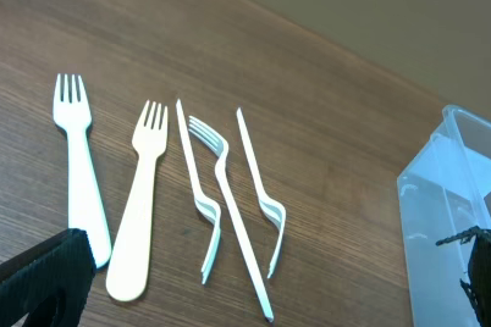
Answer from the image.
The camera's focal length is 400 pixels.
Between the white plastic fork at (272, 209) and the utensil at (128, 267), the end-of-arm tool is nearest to the utensil.
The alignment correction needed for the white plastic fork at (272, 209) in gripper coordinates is 8 mm to the left and 137 mm down.
